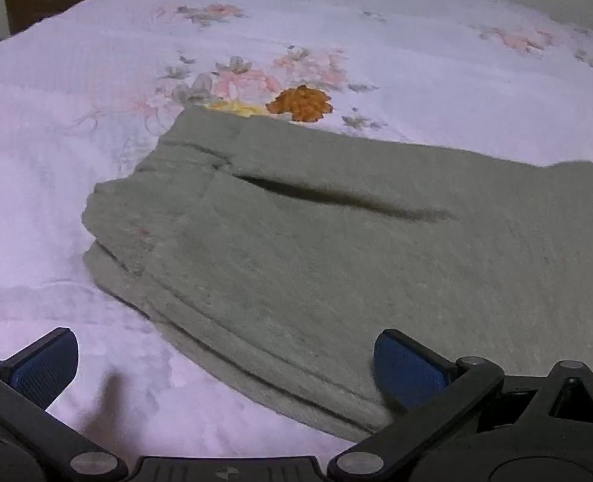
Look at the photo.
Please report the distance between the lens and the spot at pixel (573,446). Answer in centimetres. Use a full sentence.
The distance between the lens and the spot at pixel (573,446) is 6.2 centimetres.
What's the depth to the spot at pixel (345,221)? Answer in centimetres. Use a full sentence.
The distance from the camera to the spot at pixel (345,221) is 23.8 centimetres.
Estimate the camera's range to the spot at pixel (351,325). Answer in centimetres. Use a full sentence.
From the viewpoint of this photo, the spot at pixel (351,325) is 19.6 centimetres away.
